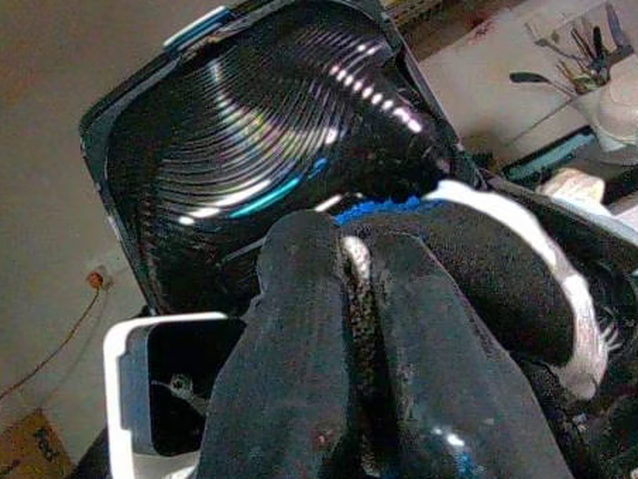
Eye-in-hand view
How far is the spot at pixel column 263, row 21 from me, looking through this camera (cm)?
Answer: 73.6 centimeters from the camera.
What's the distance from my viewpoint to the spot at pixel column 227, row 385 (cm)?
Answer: The spot at pixel column 227, row 385 sits about 6.5 centimeters away.
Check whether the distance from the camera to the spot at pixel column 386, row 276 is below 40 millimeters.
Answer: no
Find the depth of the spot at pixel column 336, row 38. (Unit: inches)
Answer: Somewhere near 28.4 inches.
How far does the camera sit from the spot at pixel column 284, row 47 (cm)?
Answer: Roughly 72.9 centimeters from the viewpoint.
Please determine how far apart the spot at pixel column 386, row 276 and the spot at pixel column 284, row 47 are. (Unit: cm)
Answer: That's roughly 70.0 centimeters.
